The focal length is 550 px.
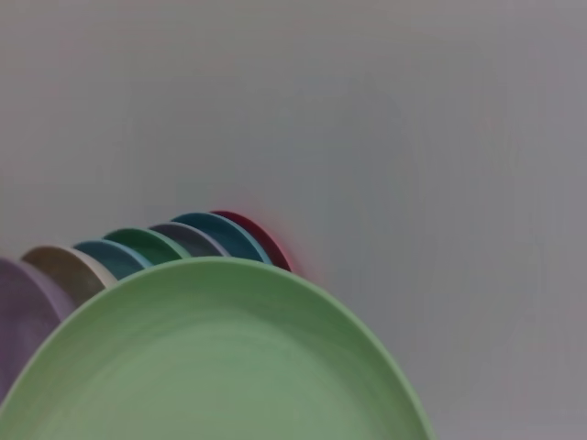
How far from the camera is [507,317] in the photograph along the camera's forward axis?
1.359 feet

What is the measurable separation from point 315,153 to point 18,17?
44.4 centimetres

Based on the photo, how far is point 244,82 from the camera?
1.703ft

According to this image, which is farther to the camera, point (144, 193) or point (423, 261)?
point (144, 193)

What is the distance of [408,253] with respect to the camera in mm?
451

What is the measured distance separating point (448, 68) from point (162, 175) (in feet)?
1.062

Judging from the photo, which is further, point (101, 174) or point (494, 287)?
point (101, 174)

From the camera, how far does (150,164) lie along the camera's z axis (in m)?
0.606

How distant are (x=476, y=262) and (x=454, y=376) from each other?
95mm

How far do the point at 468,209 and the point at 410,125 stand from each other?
79 millimetres

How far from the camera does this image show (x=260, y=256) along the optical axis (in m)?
0.483

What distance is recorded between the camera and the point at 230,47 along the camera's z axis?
52.1 centimetres

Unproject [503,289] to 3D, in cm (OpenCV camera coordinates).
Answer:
(15.1, 5.0, 41.3)

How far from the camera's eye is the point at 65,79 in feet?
2.155

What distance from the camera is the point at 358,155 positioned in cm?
46.3

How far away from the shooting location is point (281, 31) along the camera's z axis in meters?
0.488

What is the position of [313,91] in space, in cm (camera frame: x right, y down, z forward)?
(1.2, -11.2, 47.8)

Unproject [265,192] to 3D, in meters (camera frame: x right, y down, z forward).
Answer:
(-0.032, -0.028, 0.523)

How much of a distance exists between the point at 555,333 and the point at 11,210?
2.234ft

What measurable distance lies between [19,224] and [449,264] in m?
0.584

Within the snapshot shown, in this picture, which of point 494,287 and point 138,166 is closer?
point 494,287
